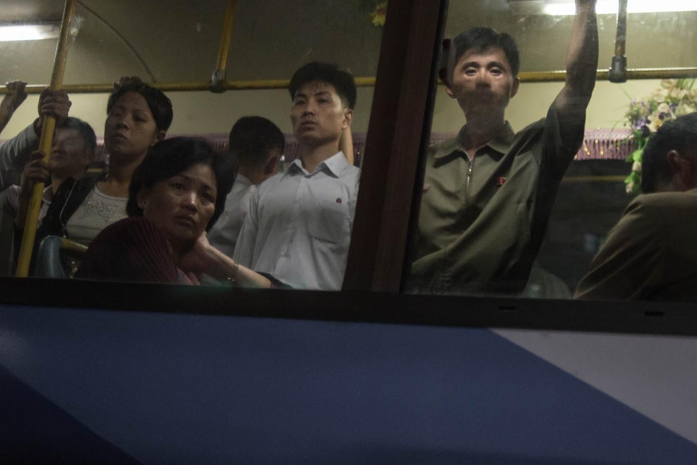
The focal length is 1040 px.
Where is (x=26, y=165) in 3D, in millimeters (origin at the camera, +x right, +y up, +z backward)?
(-746, 159, -2469)

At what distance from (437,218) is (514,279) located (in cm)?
20

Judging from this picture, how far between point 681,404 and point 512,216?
0.50 m

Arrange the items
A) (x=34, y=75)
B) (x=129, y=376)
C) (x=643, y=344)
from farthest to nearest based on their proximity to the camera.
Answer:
(x=34, y=75) > (x=129, y=376) > (x=643, y=344)

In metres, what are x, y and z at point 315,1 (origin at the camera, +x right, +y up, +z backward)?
(-0.07, 0.51, -2.26)

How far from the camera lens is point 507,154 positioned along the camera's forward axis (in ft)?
6.63

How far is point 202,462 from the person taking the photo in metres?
1.99

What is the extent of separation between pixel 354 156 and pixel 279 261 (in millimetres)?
263

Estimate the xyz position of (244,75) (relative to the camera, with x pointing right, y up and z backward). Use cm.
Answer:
(-23, 34, -226)

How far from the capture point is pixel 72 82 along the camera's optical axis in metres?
2.48

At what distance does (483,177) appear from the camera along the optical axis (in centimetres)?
202

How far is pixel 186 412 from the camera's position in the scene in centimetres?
201

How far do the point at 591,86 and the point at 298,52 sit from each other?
0.65 meters

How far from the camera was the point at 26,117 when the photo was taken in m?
2.50

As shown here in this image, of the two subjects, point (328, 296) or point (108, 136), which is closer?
point (328, 296)

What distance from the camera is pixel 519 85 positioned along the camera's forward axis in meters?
2.02

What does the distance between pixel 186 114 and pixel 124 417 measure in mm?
671

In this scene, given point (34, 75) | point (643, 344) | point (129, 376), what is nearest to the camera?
point (643, 344)

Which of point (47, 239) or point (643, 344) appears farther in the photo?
point (47, 239)

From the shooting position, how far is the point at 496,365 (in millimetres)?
1807

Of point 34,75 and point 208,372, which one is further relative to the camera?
point 34,75

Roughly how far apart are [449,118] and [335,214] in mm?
302

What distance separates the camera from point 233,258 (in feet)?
7.18
